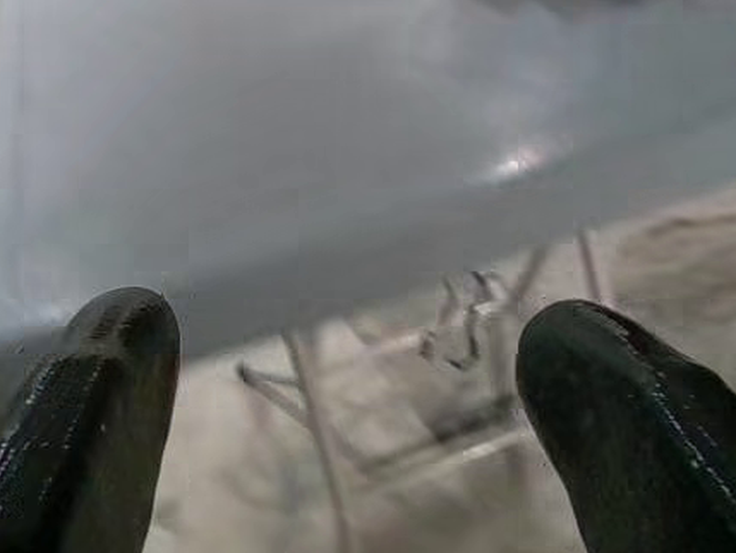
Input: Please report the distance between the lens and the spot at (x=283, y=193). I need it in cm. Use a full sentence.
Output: The camera is separated from the spot at (x=283, y=193) by 27.8 centimetres.
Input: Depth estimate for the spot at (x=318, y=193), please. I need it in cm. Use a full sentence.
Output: The picture puts the spot at (x=318, y=193) at a depth of 27.4 centimetres.
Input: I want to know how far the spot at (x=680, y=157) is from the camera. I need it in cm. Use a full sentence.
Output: The spot at (x=680, y=157) is at a depth of 27.4 centimetres.
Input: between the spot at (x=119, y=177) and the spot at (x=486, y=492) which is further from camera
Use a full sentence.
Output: In this photo, of the spot at (x=119, y=177) and the spot at (x=486, y=492), the more distant one is the spot at (x=486, y=492).
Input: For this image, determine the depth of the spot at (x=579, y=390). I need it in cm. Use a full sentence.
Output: The spot at (x=579, y=390) sits 9.2 centimetres from the camera.
